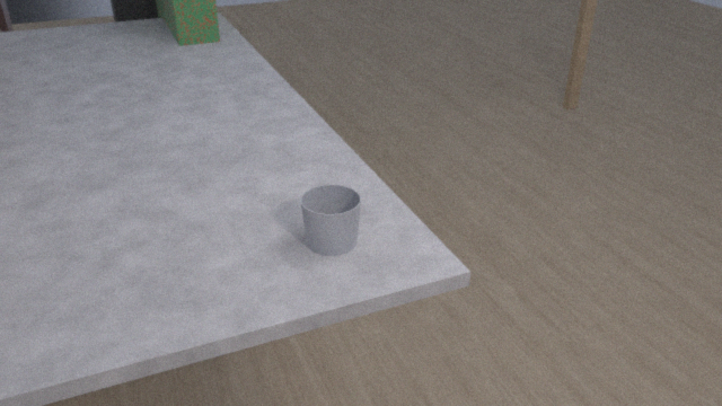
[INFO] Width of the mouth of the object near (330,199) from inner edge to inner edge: 9.0 cm
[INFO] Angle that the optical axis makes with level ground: 30 degrees
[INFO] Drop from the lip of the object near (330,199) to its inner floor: 7.4 cm
